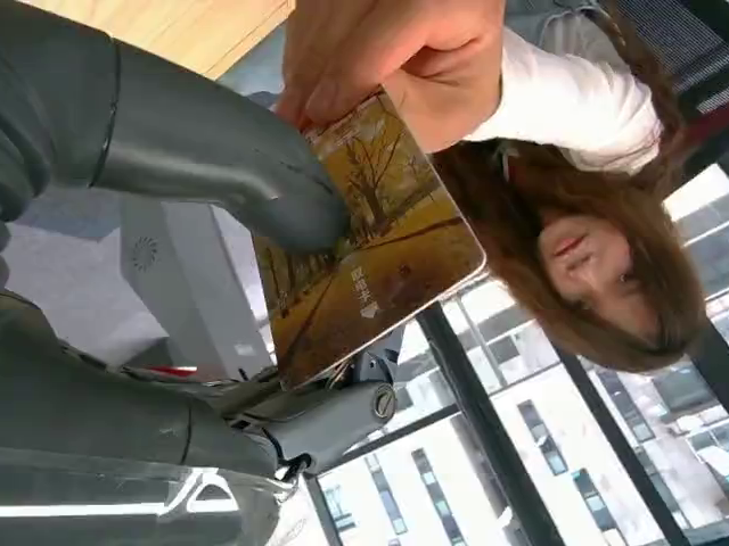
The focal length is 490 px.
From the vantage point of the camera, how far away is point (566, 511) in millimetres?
2921

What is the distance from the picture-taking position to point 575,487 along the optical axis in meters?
2.920

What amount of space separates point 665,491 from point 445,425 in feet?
4.079

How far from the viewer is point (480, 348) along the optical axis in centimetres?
342.4

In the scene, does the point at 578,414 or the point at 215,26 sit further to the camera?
the point at 578,414

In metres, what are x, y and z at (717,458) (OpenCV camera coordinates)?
(1.813, 0.963, 2.631)

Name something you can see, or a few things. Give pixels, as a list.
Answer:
- card (368, 238)

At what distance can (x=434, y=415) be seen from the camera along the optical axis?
339.1cm

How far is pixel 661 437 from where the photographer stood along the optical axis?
275.3 cm

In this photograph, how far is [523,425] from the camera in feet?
10.213

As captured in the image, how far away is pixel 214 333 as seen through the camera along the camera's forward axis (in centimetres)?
117.1

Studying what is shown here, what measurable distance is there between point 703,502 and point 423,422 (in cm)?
156.3

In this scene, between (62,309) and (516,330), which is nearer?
(62,309)

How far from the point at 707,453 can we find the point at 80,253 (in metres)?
3.172

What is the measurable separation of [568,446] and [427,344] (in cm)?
107.7

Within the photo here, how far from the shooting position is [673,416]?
275.3 centimetres

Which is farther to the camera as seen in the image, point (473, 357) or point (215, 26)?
point (473, 357)

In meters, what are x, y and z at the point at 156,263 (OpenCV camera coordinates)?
(-0.553, -0.026, 1.274)
